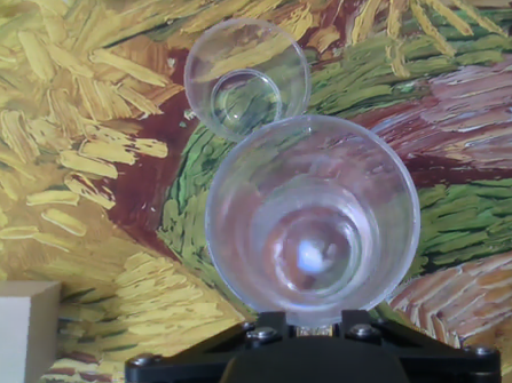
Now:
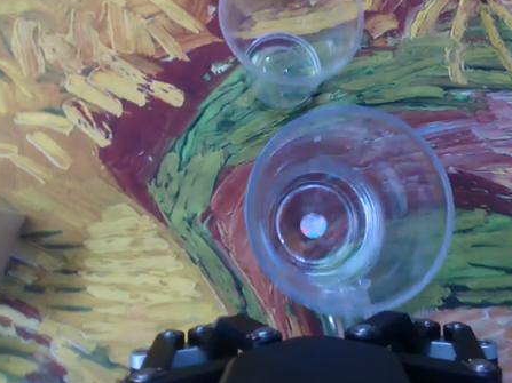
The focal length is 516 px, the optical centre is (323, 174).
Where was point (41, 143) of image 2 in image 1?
[56, 218]
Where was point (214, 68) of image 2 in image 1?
[187, 114]
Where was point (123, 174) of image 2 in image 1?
[133, 228]
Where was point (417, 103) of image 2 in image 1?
[370, 103]
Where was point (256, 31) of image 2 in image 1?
[215, 72]
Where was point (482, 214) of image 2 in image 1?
[442, 188]
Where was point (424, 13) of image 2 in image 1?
[360, 17]
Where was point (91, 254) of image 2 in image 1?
[124, 300]
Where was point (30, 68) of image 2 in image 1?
[26, 153]
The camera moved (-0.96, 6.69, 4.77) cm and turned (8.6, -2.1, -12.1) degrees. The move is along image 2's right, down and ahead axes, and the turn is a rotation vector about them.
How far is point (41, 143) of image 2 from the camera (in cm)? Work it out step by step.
Match in image 1: (56, 218)
Lens distortion: small
With the camera's turn undone = (56, 218) rotated by (-8.6, 2.1, 12.1) degrees = (64, 240)
Shift in y = 240 - 143 = 97 px
Pixels from centre = 240 - 174 = 66 px
Depth = (focal length * move down - pixels from centre * move ahead) / shift = (516 * 6.69 - 66 * 4.77) / 97 = (3452.04 - 314.82) / 97 = 3137.22 / 97 = 32.3 cm
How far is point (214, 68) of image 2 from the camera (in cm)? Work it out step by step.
Match in image 1: (187, 114)
Lens distortion: small
With the camera's turn undone = (187, 114) rotated by (-8.6, 2.1, 12.1) degrees = (215, 167)
Shift in y = 167 - 68 = 99 px
Pixels from centre = 167 - 174 = -7 px
Depth = (focal length * move down - pixels from centre * move ahead) / shift = (516 * 6.69 - (-7) * 4.77) / 99 = (3452.04 - (-33.39)) / 99 = 3485.43 / 99 = 35.2 cm
